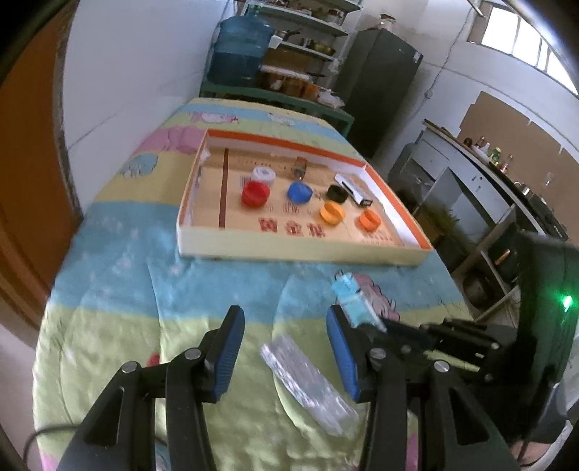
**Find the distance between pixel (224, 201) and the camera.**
228 millimeters

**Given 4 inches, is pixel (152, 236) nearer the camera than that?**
no

